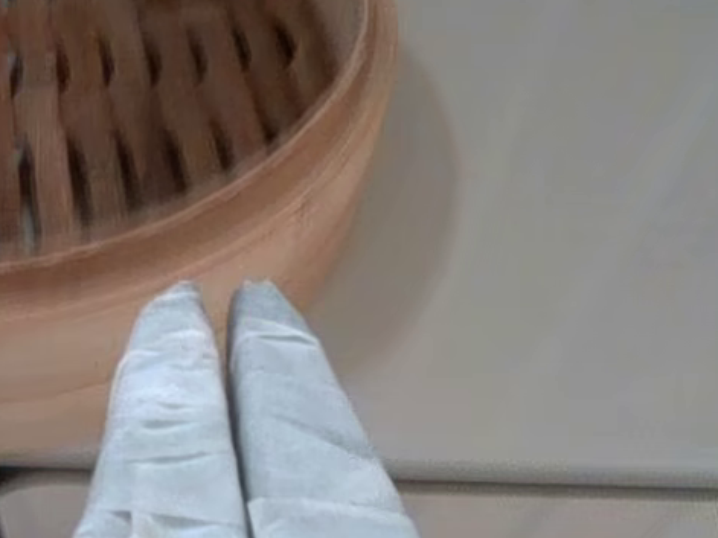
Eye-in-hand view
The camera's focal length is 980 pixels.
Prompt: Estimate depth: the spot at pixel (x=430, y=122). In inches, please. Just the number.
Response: 16.5

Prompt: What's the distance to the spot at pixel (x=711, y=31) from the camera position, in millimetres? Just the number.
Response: 482

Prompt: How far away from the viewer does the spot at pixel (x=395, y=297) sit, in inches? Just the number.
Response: 14.1

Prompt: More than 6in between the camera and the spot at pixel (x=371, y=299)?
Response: yes

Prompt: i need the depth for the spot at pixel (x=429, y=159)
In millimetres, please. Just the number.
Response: 405

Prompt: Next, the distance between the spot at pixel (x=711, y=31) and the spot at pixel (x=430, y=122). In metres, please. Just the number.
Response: 0.144

